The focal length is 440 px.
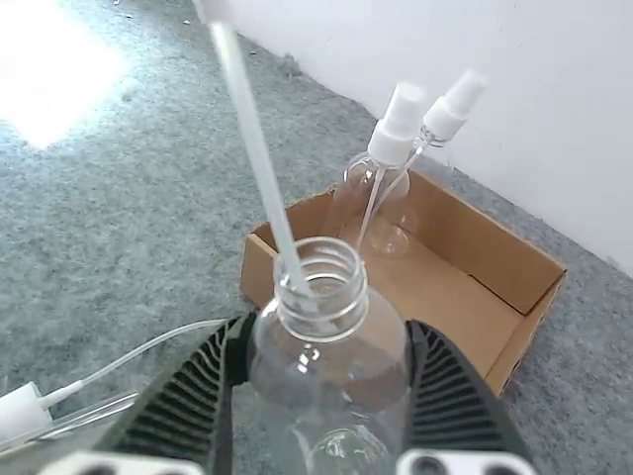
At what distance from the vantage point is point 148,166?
0.37 metres

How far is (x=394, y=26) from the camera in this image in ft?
1.56

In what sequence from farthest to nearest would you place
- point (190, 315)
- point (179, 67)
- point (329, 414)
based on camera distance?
1. point (179, 67)
2. point (190, 315)
3. point (329, 414)

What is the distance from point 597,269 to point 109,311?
41.9cm

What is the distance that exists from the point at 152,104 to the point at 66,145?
10.2 centimetres

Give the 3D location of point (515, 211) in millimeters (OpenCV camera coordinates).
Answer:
(197, -28, 463)

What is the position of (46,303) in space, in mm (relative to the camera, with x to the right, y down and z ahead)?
(-163, 38, 261)

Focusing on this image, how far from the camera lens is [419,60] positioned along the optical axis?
1.552 ft

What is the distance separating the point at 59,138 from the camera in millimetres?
369

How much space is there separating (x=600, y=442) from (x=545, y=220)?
23.7 centimetres

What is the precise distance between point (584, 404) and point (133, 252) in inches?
12.81

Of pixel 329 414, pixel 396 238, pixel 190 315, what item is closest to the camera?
pixel 329 414

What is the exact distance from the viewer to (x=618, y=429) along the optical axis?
300 millimetres

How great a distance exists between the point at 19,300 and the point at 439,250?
29.6 cm

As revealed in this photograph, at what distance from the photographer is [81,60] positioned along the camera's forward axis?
0.46 m

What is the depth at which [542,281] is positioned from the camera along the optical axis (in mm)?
323

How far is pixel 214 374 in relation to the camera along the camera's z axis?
0.10m

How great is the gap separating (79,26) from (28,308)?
404 millimetres

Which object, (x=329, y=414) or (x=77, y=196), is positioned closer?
(x=329, y=414)

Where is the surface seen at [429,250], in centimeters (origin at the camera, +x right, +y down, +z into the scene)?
(8.8, 1.0, 37.6)

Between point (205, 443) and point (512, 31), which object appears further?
point (512, 31)

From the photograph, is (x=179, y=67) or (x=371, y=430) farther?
(x=179, y=67)

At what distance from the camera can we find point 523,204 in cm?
47.1
